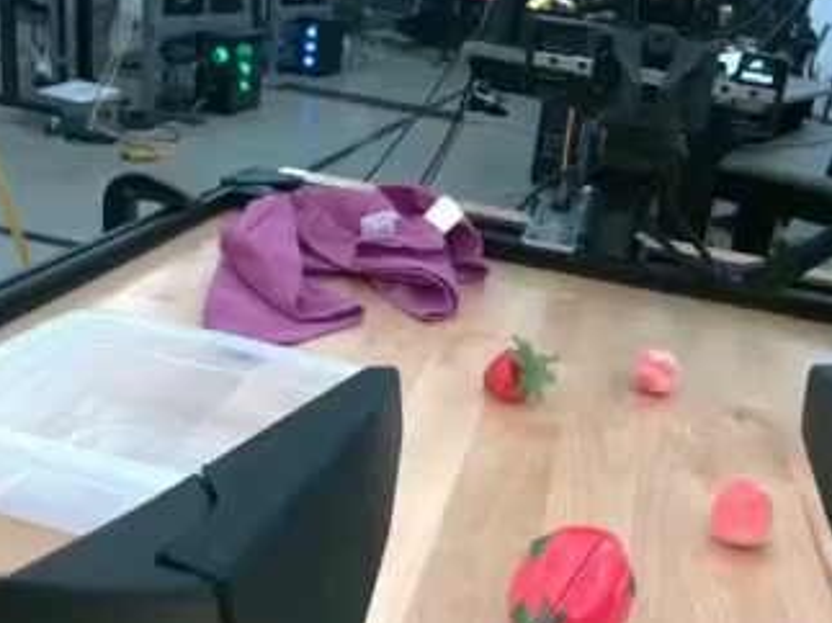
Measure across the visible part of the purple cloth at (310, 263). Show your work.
Actual span ≈ 21.6 cm
Endpoints: (213, 279), (480, 236)
Apparent span = √((480 - 213)² + (279 - 236)²) = 270 px
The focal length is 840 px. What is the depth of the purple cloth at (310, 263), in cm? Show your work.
Distance = focal length · actual span / apparent span = 840 · 21.6 / 270 = 67.2 cm
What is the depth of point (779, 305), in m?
0.76
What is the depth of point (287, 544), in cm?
6.9
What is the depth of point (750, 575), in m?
0.40
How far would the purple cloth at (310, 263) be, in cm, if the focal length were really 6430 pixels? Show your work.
Distance = focal length · actual span / apparent span = 6430 · 21.6 / 270 = 514.4 cm
